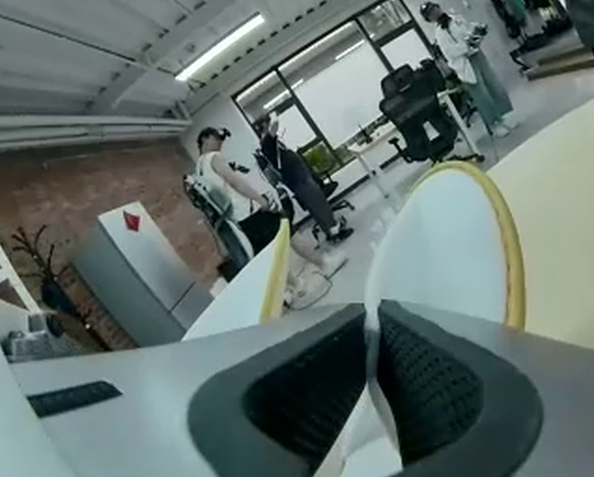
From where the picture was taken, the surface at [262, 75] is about 13 ft away.
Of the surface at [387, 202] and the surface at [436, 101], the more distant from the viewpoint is the surface at [387, 202].
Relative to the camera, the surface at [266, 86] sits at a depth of 14 ft.
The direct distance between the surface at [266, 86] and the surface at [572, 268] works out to 15 ft.
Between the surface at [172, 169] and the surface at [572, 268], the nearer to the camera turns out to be the surface at [572, 268].
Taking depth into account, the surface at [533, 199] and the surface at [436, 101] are 7 ft apart.
